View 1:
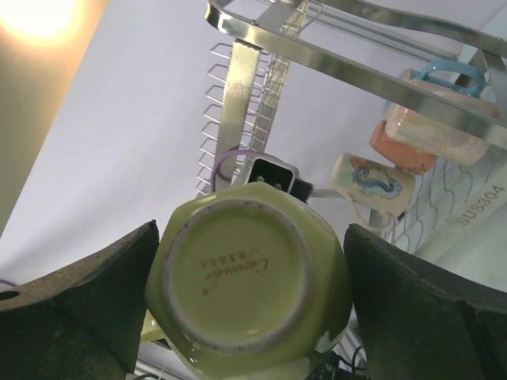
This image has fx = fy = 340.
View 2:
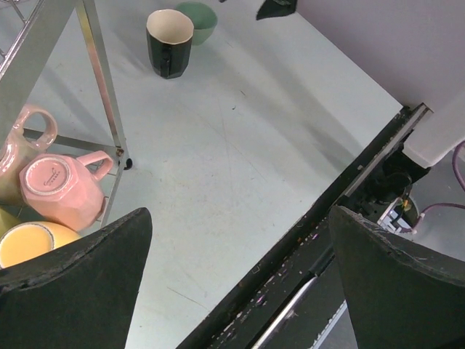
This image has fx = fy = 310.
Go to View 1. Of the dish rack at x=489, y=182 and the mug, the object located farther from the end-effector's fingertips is the dish rack.
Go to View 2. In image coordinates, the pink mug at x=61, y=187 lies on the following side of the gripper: left.
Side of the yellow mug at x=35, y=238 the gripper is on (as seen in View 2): right
